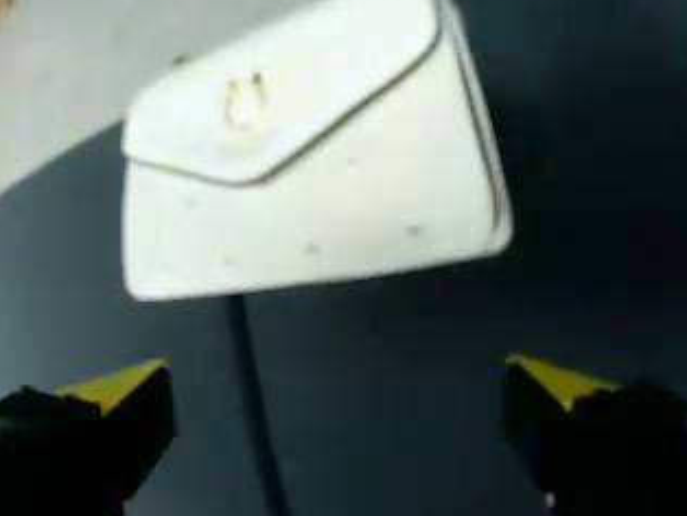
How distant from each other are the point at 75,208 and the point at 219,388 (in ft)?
0.72

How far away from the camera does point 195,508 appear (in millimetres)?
329

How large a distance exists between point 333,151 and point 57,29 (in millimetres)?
2272

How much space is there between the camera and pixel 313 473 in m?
0.27

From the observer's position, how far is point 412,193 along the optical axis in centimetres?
17.0

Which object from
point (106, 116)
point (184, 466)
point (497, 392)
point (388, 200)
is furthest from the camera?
point (106, 116)

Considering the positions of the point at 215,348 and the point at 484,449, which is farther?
the point at 215,348

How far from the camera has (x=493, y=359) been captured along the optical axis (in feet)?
0.72

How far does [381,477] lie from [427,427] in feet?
0.15

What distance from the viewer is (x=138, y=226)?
24.0 cm

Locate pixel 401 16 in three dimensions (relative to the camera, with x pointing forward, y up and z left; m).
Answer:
(0.166, 0.095, -0.024)

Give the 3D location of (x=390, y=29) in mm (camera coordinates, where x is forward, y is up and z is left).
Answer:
(168, 90, -19)

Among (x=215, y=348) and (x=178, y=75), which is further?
(x=215, y=348)

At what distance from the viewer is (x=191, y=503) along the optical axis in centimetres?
33.1

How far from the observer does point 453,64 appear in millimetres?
161

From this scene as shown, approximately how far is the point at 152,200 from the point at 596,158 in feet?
0.74

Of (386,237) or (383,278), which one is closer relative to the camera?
(386,237)

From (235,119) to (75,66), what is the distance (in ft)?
6.32

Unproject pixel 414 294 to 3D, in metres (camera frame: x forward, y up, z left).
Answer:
(0.237, -0.019, -0.036)

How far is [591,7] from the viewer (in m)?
0.18

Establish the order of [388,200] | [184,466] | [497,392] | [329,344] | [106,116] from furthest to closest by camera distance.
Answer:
[106,116] > [184,466] > [329,344] > [497,392] > [388,200]

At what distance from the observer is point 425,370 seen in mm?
237

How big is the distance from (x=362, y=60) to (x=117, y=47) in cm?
171.2
